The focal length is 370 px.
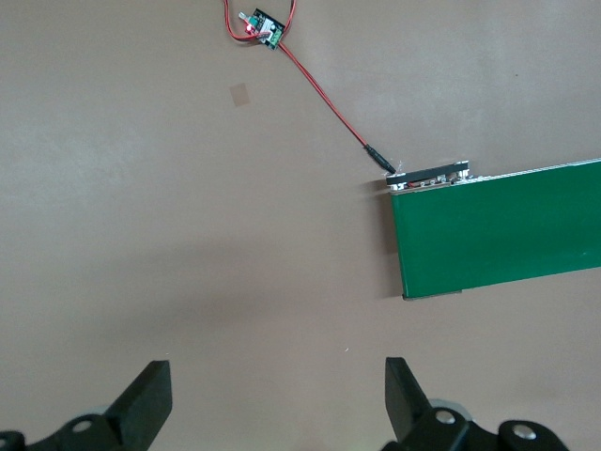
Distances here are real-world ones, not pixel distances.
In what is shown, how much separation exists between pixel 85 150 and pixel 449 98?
0.553 metres

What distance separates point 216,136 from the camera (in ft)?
1.795

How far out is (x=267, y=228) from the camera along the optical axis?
57.2 centimetres

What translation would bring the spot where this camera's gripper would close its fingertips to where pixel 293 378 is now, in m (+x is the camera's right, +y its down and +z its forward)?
(-0.007, 0.191, 0.455)

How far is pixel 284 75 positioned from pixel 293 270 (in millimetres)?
295

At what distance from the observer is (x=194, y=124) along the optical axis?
0.544 m

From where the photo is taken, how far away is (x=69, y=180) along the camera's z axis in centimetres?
56.2

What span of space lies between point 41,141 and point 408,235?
567 millimetres

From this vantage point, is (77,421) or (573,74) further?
(573,74)

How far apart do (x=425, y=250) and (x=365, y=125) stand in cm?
20.2

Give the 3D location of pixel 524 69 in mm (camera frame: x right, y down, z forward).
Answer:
(320, -231, 522)

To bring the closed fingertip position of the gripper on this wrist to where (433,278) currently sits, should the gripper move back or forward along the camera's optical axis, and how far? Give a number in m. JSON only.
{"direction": "forward", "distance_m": 0.345}

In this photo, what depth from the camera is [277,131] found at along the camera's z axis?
54.4 cm

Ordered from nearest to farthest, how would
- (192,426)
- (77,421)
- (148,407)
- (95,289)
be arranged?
(77,421), (148,407), (95,289), (192,426)

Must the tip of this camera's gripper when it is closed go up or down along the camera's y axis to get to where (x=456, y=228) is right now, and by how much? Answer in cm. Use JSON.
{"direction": "up", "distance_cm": 6.3}

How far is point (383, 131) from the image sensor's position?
1.776ft

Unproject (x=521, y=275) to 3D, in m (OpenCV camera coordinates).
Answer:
(0.304, 0.064, 0.504)

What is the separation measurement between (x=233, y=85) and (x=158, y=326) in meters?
0.406

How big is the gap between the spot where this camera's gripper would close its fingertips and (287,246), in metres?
0.414

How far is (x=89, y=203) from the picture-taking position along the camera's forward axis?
0.568m

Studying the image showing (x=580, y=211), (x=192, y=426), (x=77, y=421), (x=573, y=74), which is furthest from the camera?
(x=192, y=426)

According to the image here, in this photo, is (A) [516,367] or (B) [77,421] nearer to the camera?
(B) [77,421]

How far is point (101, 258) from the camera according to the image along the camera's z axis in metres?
0.585

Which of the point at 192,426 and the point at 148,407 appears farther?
the point at 192,426

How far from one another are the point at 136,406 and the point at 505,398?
2.242 ft

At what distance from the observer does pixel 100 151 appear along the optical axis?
0.554 metres

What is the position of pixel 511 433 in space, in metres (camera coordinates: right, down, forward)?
(0.055, 0.054, 0.096)
